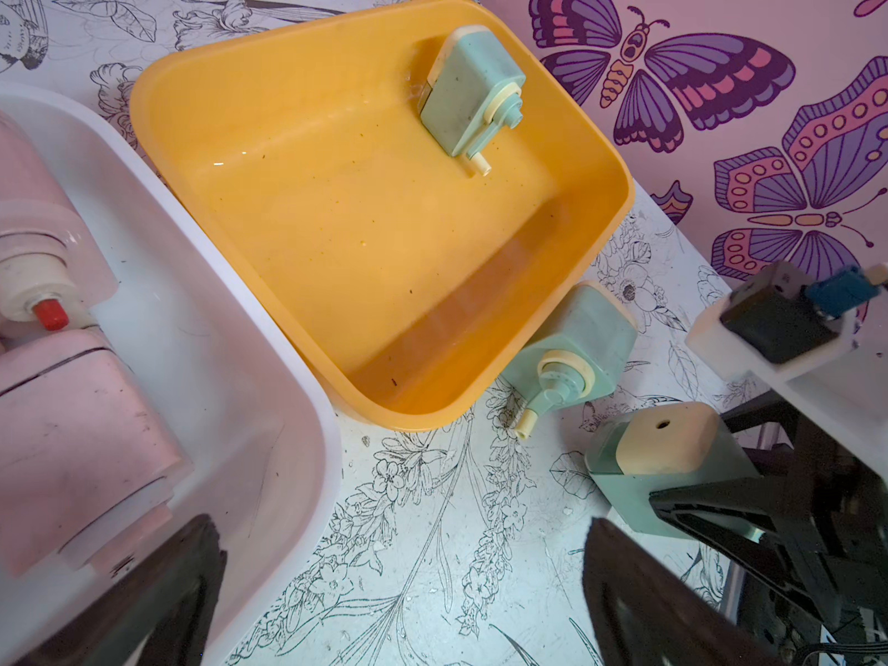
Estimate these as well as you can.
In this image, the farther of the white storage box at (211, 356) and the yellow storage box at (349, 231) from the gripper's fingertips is the yellow storage box.
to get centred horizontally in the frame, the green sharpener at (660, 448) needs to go left.
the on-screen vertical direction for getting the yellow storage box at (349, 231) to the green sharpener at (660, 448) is down
